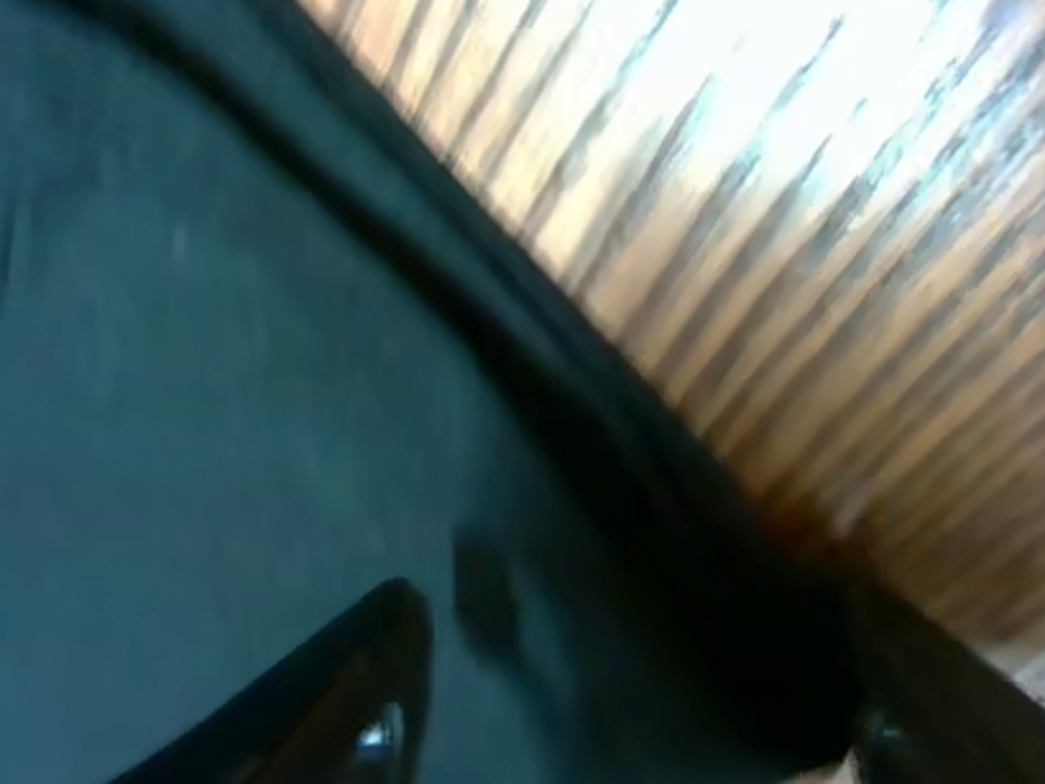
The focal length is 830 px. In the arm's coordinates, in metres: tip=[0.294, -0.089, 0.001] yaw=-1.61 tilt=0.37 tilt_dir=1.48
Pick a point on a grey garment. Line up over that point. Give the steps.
Grey garment: pixel (169, 427)
Where the gripper would land: (643, 600)
Offset right in the image: about -0.071 m
Offset up in the image: about 0.008 m
Image right, in the arm's axes = (cos(yaw), sin(yaw)) = (cos(-1.61), sin(-1.61)) = (-0.039, -0.999)
Image up, in the arm's axes = (-sin(yaw), cos(yaw)) = (0.999, -0.039)
Move = offset right * image right + offset up * image up = -0.071 * (-0.039, -0.999) + 0.008 * (0.999, -0.039) = (0.011, 0.071) m
New position = tip + move = (0.294, -0.089) + (0.011, 0.071) = (0.305, -0.018) m
Length of the move = sqrt(0.011^2 + 0.071^2) = 0.072 m
Already lined up (within 0.02 m)? 0.072 >= 0.02, so no
